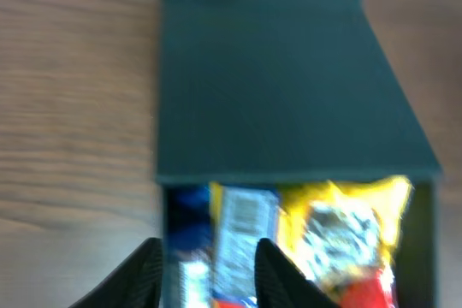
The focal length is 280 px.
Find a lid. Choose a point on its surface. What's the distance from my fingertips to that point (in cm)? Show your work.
Where the fingertips would meet: pixel (203, 252), depth ~ 9.5 cm
Lid: pixel (285, 110), depth ~ 20.3 cm
Ahead = object depth - fingertip depth = 20.3 - 9.5 = 10.8 cm
Right of the fingertips ~ 5.8 cm
Down from the fingertips ~ -6.6 cm
Distance = sqrt(ahead**2 + right**2 + down**2) = sqrt(10.8**2 + 5.8**2 + (-6.6)**2) = 13.9 cm
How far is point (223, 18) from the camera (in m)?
0.25
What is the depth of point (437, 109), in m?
0.28
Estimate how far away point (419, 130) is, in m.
0.20
